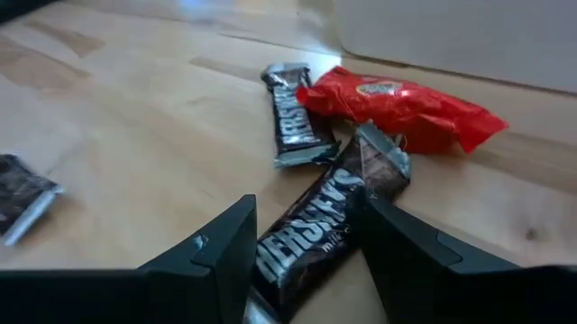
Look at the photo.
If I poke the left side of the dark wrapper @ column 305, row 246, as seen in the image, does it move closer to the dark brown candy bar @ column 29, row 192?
No
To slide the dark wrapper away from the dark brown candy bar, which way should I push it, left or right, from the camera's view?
Right
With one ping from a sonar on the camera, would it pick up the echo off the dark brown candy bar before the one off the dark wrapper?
No
